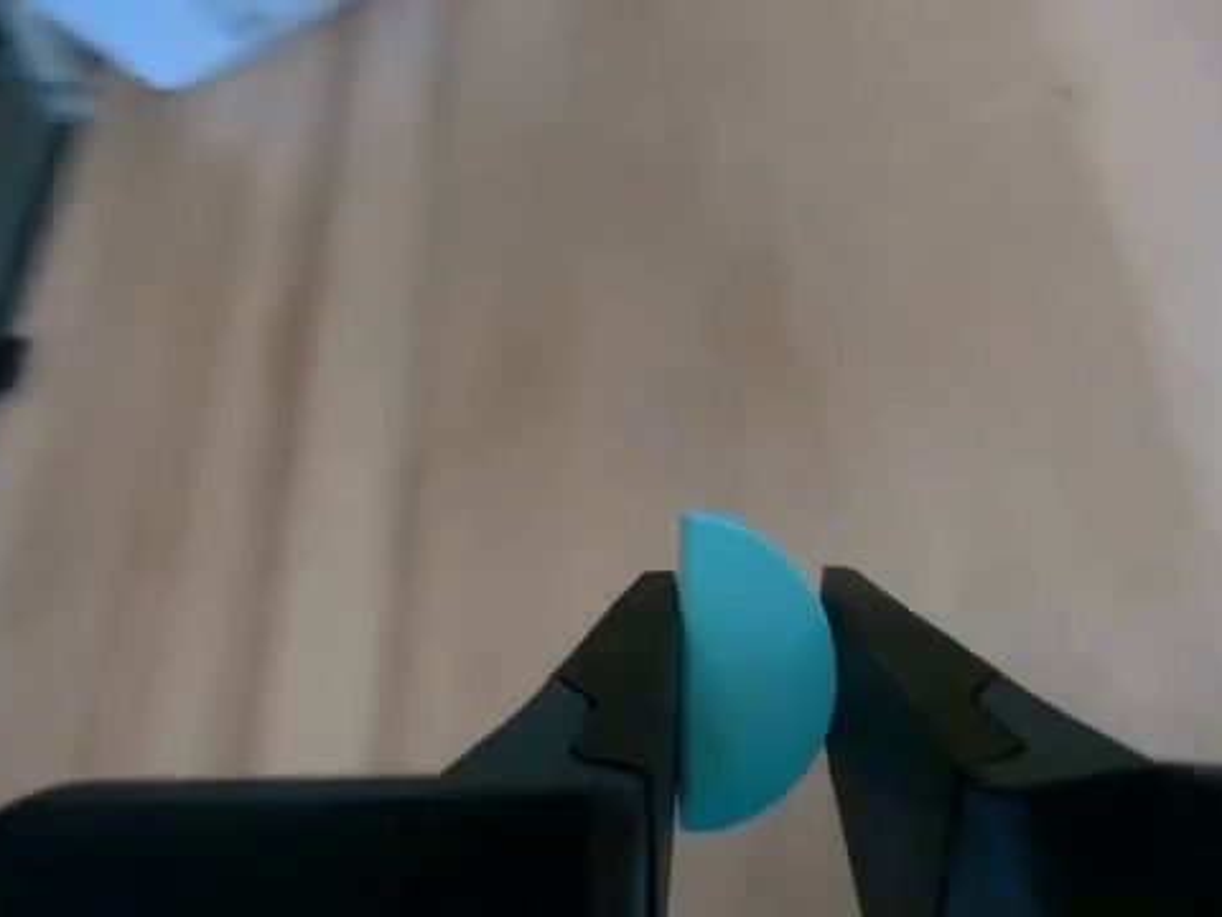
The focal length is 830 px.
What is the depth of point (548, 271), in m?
0.25
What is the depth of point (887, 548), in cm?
17.8
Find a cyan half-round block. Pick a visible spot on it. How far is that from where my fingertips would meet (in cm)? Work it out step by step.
Where the fingertips would meet: pixel (747, 606), depth ≈ 10.9 cm
Cyan half-round block: pixel (747, 668), depth ≈ 9.1 cm
Ahead = object depth - fingertip depth = 9.1 - 10.9 = -1.8 cm
Right of the fingertips ≈ -0.2 cm
Down from the fingertips ≈ 0.4 cm
Distance = √(ahead² + right² + down²) = √((-1.8)² + (-0.2)² + 0.4²) = 1.9 cm
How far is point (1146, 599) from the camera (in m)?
0.15
